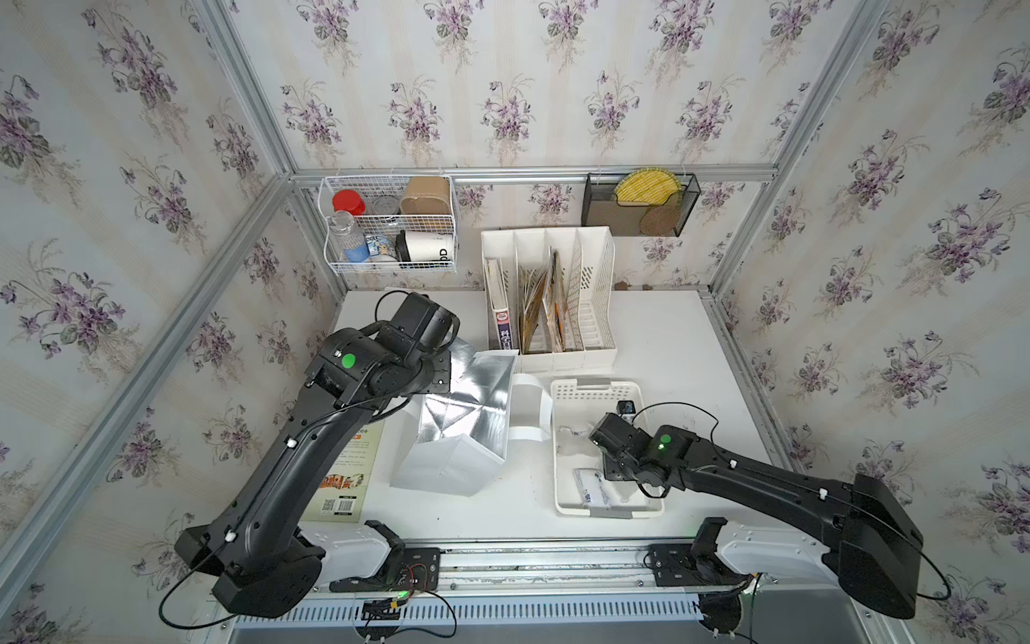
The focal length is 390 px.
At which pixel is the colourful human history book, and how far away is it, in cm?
(556, 319), 91.2 cm
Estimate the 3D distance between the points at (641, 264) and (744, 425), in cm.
53.1
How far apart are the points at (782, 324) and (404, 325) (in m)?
0.980
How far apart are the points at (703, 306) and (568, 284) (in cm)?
42.8
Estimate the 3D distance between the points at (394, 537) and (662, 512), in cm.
49.2
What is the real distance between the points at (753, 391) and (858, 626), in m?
0.488
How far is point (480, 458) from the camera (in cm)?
65.1
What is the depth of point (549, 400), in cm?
78.0
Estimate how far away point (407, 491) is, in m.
0.829
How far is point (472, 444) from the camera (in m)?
0.650
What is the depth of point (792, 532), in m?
0.545
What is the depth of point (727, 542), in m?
0.622
